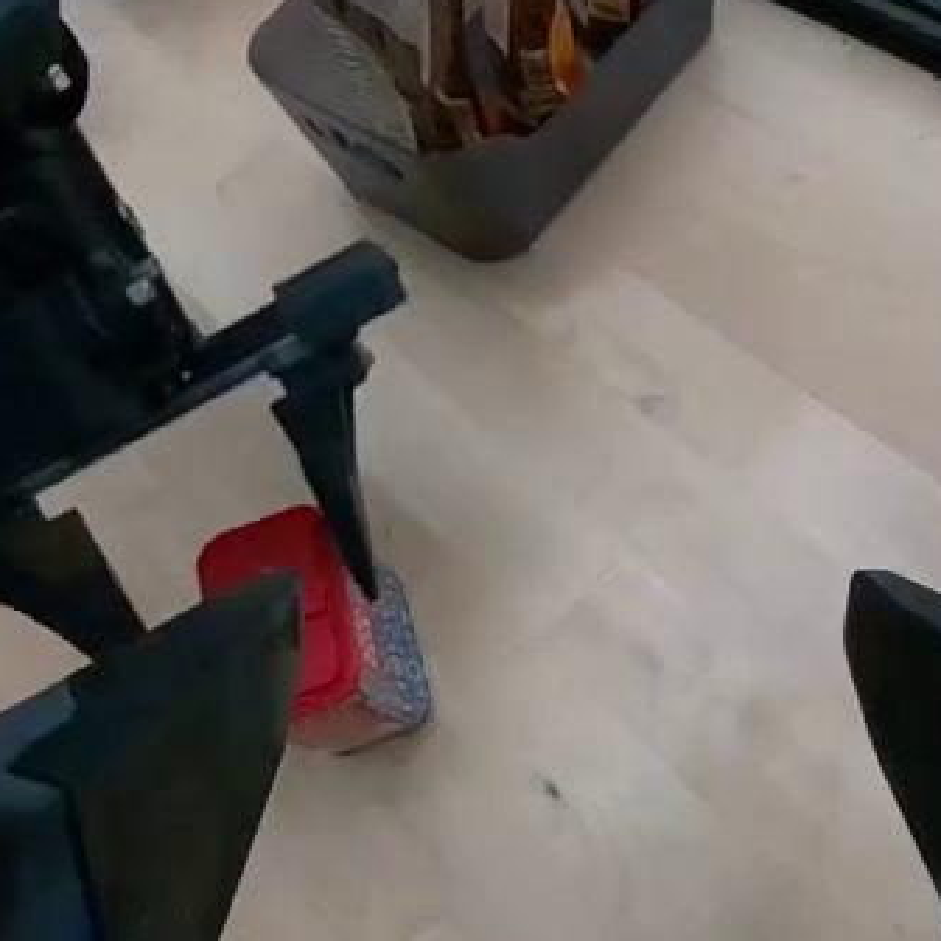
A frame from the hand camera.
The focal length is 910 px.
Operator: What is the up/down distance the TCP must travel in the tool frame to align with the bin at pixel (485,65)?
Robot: 7.2 centimeters up relative to the gripper axis.
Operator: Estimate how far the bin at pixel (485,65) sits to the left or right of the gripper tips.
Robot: Roughly 1.2 centimeters left.
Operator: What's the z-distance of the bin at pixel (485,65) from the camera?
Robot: Looks like 38.5 centimeters.
